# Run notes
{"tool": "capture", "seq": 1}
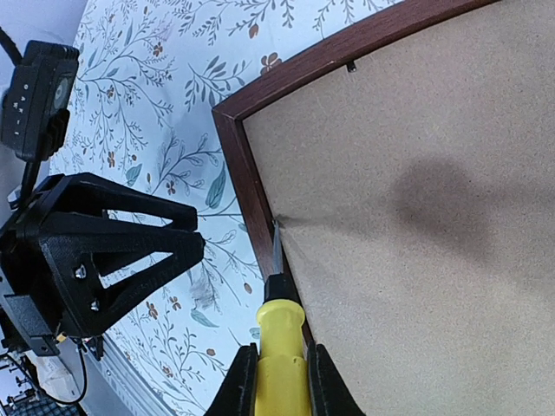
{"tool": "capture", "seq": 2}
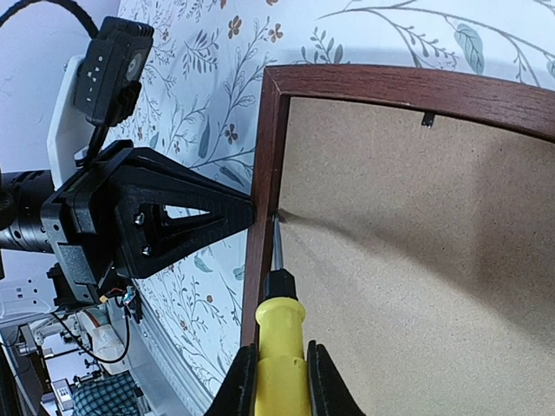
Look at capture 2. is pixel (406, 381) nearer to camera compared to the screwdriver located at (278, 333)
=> No.
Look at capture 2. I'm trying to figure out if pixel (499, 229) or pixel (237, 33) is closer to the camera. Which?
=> Pixel (499, 229).
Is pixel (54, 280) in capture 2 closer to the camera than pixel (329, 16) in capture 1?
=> No.
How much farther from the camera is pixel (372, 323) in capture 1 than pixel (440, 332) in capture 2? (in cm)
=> 4.3cm.
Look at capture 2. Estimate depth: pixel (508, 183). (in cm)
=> Approx. 8.2cm.
